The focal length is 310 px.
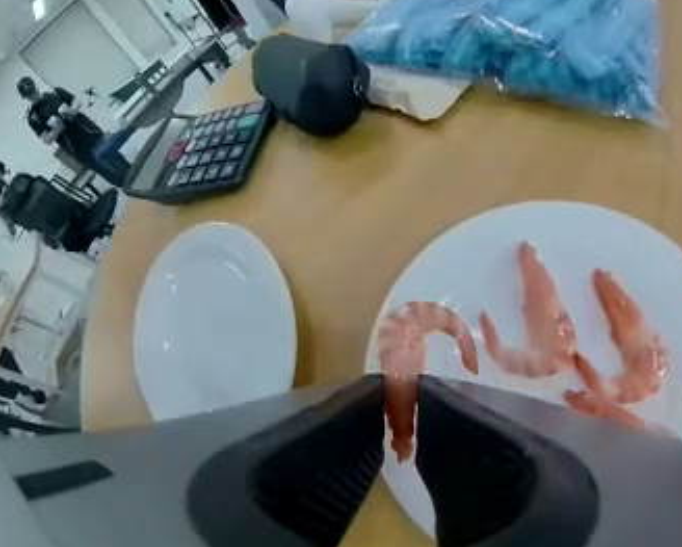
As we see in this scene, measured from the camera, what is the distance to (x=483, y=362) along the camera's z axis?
0.121m

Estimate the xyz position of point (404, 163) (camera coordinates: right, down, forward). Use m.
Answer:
(0.040, -0.071, 0.191)

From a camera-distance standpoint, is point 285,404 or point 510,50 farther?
point 510,50

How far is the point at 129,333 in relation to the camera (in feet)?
0.844

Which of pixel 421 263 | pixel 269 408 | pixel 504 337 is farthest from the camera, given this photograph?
pixel 421 263

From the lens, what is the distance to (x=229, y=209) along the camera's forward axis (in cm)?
25.9

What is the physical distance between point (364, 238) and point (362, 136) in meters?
0.092

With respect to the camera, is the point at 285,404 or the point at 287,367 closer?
the point at 285,404

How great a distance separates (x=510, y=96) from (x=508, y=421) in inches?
7.93

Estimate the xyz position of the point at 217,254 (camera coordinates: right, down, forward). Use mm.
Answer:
(-88, -12, 223)

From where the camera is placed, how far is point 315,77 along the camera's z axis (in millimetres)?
180

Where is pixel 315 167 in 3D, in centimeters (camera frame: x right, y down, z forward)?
(-2.1, -8.0, 23.1)

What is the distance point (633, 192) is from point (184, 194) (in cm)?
33.8

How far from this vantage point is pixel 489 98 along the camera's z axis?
17.9 centimetres

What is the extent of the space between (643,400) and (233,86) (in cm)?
52.8

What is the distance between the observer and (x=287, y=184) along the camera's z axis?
0.237 m

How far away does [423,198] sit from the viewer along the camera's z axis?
0.568 ft

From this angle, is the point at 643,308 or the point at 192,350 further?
the point at 192,350

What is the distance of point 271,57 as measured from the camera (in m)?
0.223

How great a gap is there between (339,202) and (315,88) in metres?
0.077

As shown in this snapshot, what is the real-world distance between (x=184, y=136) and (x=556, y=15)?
1.187 feet

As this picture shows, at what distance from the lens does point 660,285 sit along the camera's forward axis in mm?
90

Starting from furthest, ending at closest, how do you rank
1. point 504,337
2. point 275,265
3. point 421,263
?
point 275,265 → point 421,263 → point 504,337
